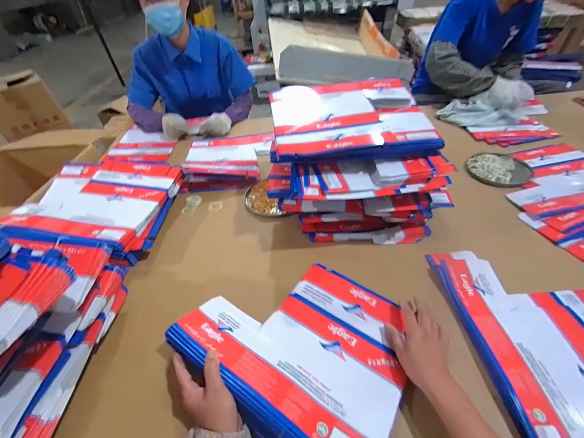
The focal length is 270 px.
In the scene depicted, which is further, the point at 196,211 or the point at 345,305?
the point at 196,211

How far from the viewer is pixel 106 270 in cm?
46.6

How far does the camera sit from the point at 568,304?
500 mm

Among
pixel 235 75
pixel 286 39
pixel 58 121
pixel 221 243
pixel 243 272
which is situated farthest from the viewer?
pixel 286 39

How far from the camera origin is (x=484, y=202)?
76.2 cm

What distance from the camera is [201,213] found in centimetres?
75.1

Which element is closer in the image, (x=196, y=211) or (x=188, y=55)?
(x=196, y=211)

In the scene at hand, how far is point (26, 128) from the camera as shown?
63.31 inches

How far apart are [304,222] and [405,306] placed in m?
0.29

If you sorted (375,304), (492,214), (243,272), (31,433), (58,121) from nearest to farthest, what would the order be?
(31,433)
(375,304)
(243,272)
(492,214)
(58,121)

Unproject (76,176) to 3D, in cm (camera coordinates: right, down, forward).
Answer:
(-60.3, -12.0, 74.8)

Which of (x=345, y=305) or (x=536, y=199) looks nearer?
(x=345, y=305)

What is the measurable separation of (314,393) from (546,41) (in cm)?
286.3

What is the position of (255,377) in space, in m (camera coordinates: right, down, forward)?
(-0.053, 0.232, 0.392)

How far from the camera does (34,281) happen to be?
30.6 centimetres

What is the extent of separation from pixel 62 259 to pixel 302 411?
413 millimetres

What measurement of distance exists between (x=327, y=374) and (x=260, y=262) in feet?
0.93

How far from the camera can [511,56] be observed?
3.846 feet

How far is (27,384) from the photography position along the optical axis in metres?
0.36

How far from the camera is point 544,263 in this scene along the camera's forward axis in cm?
62.2

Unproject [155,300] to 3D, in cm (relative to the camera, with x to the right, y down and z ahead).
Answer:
(-28.0, 16.8, 55.0)

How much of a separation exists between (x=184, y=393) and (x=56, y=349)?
201 mm

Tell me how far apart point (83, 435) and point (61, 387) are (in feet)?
0.28
